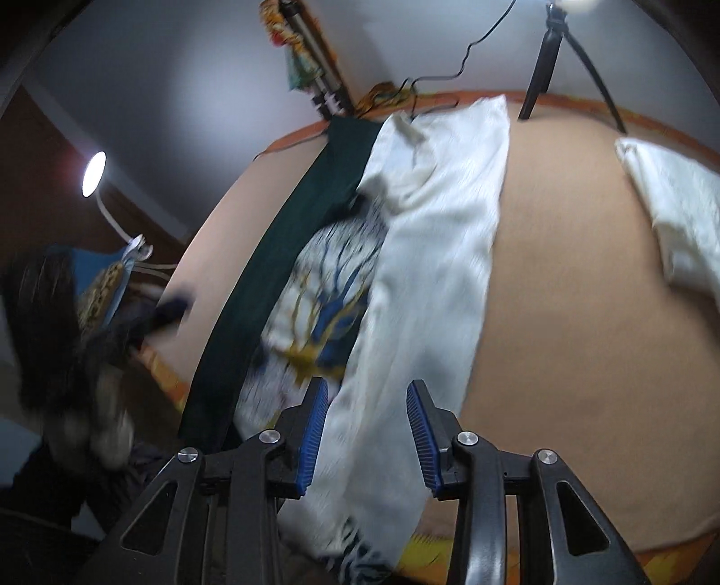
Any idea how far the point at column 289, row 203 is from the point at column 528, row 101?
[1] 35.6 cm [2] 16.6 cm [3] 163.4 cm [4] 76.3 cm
[1]
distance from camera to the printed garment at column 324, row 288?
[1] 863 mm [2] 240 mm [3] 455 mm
[2]
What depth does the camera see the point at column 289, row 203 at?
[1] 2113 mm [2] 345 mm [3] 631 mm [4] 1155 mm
[2]
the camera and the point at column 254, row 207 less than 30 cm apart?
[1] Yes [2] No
[2]
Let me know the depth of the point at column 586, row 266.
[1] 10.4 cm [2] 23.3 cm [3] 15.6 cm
[3]
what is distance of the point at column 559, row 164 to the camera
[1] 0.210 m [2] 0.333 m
[1]
